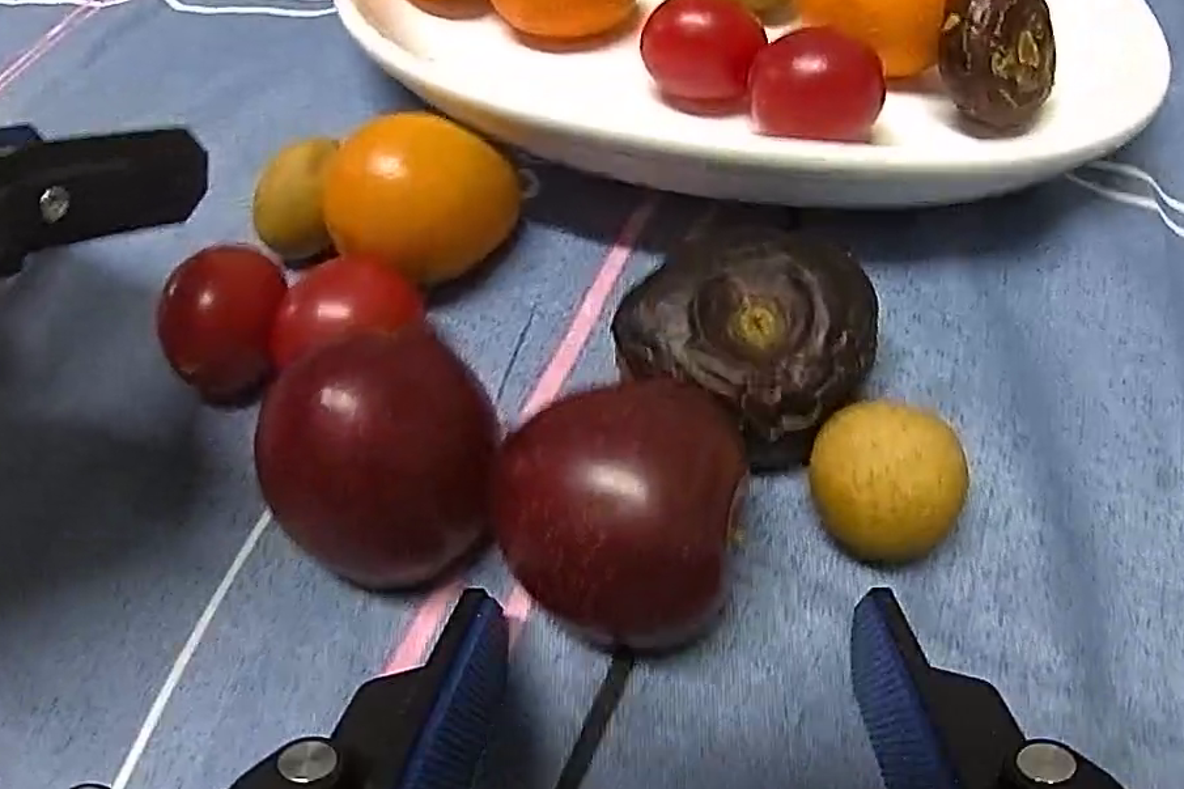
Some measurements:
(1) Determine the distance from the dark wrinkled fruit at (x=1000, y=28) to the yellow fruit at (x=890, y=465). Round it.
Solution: Estimated: 0.12 m.
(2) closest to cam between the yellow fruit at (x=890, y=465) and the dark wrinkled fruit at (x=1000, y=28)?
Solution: The yellow fruit sits closer.
